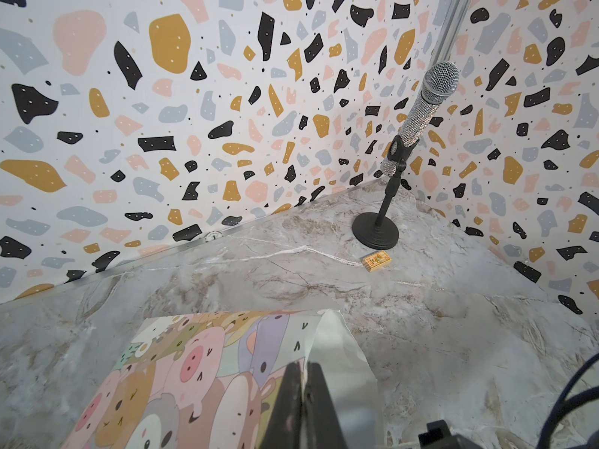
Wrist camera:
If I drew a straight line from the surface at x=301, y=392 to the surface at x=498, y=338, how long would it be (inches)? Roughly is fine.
Close to 21 in.
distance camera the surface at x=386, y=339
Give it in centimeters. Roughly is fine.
The depth is 43 cm.
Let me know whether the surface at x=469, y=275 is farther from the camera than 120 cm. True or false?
false
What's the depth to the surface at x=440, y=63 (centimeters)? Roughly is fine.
Depth: 38 cm.
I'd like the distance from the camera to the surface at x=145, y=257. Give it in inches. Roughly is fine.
20 in, roughly.
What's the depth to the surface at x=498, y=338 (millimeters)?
447 mm.
